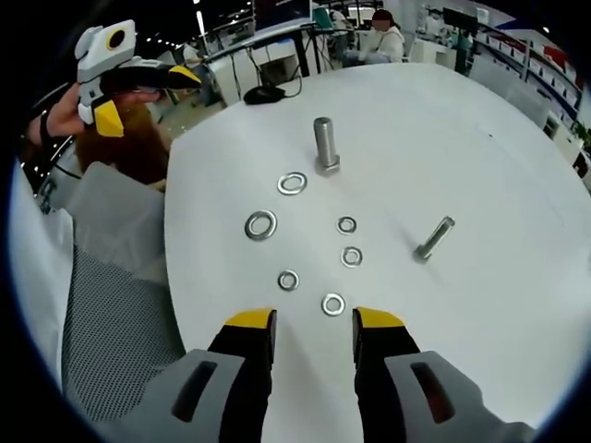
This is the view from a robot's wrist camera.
(1) Point <367, 238> vs point <260, 110>: is the first one farther from the camera? (yes/no)
Solution: no
(2) Measure point <171, 269> to point <279, 249>, straight line. I need it in inches. Number only.
Solution: 5.6
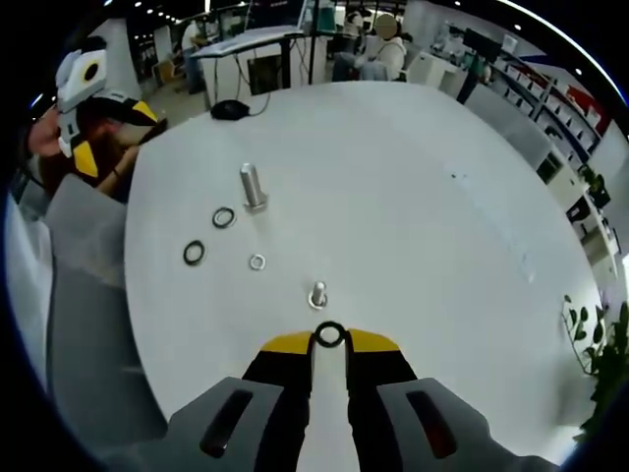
(3) Point <228, 227> vs point <253, 117>: is the first one farther from the camera? (yes/no)
Solution: no
(4) Measure point <359, 197> to point <480, 281>, straight line. I need it in inches. Number only.
Solution: 8.7
